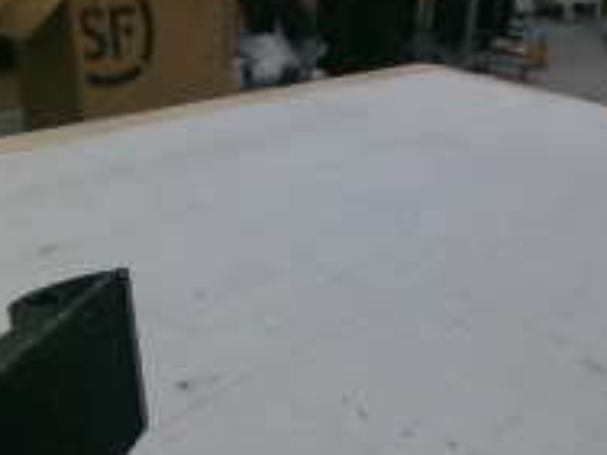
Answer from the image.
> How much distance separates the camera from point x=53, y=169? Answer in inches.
About 16.4 inches.
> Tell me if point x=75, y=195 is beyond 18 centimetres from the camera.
Yes.
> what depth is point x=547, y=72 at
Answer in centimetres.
I'd estimate 373.8 centimetres.
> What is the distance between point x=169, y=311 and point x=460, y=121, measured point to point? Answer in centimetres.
Around 35.1 centimetres.
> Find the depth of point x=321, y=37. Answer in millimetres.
Point x=321, y=37 sits about 3085 millimetres away.
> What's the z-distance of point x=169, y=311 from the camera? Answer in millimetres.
Somewhere near 281 millimetres.
